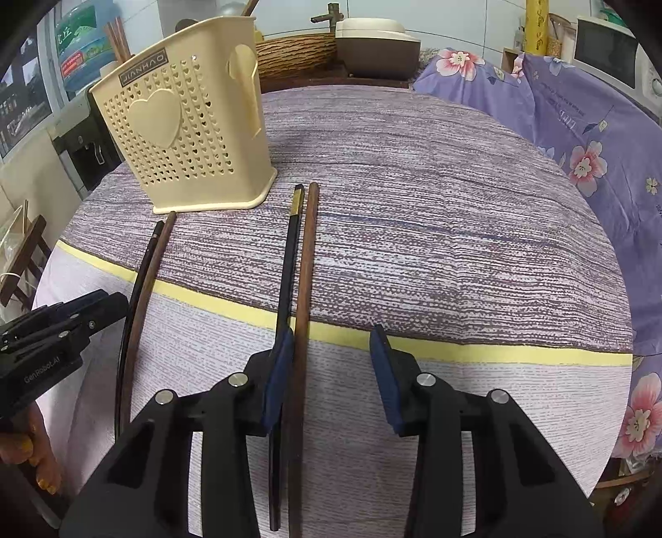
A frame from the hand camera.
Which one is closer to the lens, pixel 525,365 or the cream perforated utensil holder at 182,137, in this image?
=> pixel 525,365
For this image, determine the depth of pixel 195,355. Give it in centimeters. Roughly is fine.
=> approx. 13 cm
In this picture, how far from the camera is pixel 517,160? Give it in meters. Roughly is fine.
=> approx. 0.24 m
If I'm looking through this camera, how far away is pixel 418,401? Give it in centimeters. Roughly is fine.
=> approx. 7 cm
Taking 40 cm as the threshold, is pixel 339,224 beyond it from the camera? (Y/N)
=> N
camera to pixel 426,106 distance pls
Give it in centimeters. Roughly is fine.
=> approx. 35 cm
